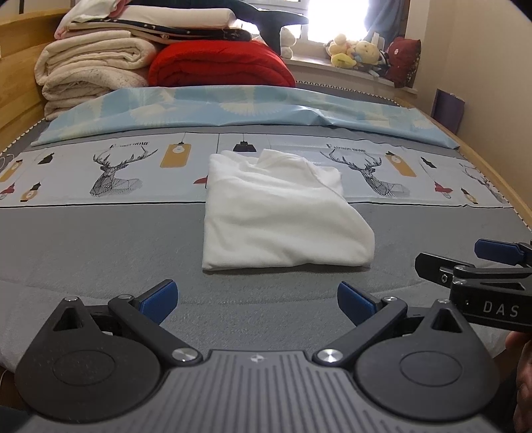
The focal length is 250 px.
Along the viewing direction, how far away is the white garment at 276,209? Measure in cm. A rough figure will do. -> approx. 37 cm
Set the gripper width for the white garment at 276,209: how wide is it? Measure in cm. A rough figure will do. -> approx. 23 cm
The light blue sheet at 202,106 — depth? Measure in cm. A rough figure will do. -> approx. 77 cm
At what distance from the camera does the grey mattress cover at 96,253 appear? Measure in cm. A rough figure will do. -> approx. 33 cm
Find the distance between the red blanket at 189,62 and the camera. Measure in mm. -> approx. 748 mm
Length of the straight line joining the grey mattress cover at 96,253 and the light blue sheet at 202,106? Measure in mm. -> approx. 632 mm
